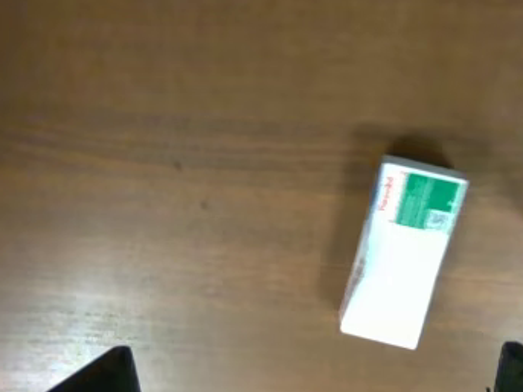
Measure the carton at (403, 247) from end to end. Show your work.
Physical size: about 12.4 cm
Edge pixels: (378, 341), (427, 161)
Size in the image = sqrt((427 - 378)^2 + (341 - 161)^2) = 187 px
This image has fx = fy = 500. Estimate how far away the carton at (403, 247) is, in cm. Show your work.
Distance = focal length * physical size / size in the image = 500 * 12.4 / 187 = 33.2 cm
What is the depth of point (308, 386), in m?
0.38
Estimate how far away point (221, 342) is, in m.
0.37
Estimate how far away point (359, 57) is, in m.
0.31
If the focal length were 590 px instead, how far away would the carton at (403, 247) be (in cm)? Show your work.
Distance = focal length * physical size / size in the image = 590 * 12.4 / 187 = 39.1 cm
